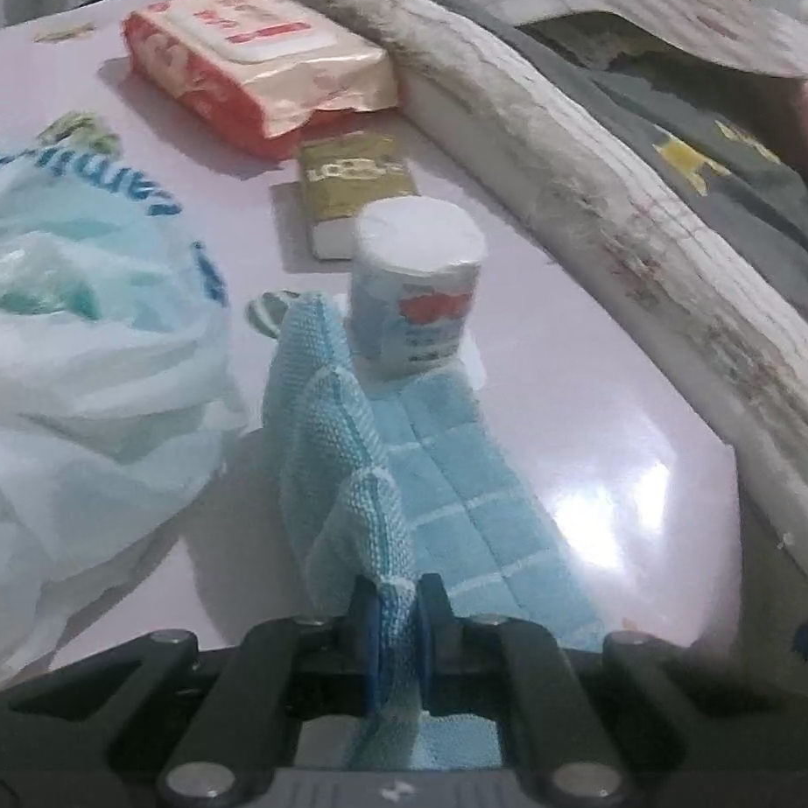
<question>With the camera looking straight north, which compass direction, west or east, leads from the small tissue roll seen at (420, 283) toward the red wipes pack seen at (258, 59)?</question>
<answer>west</answer>
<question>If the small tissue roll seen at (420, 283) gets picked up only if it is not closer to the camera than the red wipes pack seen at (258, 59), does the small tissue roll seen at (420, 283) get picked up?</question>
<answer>no</answer>
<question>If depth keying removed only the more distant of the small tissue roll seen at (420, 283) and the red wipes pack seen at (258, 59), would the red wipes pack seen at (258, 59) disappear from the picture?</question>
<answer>yes</answer>
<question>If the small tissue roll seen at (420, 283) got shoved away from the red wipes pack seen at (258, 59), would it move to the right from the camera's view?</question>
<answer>yes</answer>
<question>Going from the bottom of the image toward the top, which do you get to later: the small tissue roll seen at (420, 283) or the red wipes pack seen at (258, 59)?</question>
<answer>the red wipes pack</answer>
